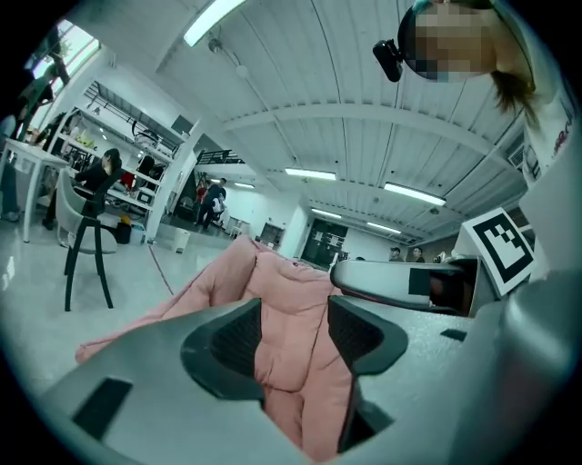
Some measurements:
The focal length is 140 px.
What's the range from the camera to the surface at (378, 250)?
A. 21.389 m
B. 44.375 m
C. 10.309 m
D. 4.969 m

D. 4.969 m

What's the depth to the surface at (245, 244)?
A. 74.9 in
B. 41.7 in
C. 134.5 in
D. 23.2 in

D. 23.2 in

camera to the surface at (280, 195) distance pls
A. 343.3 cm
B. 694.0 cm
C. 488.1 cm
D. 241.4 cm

C. 488.1 cm

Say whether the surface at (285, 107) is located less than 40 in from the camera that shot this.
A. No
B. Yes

A. No

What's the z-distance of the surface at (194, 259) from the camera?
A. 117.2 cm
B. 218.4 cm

B. 218.4 cm

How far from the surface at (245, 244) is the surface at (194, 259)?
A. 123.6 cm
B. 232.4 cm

B. 232.4 cm

